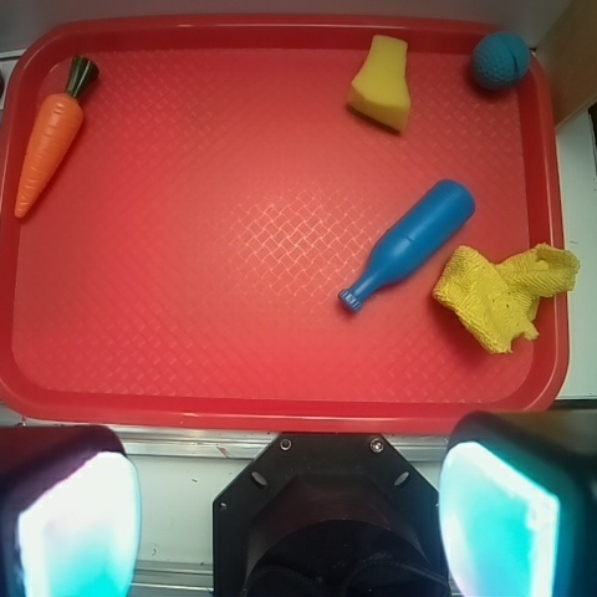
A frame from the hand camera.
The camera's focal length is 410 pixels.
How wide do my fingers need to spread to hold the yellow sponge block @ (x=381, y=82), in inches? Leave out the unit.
1.5
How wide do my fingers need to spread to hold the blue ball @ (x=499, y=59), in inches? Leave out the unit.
1.6
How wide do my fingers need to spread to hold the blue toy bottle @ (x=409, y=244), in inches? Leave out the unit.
1.3
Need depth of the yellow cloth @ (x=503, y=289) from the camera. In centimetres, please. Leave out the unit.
25.5
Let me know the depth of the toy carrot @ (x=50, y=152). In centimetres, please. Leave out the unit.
31.3
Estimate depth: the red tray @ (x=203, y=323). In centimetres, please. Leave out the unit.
30.6
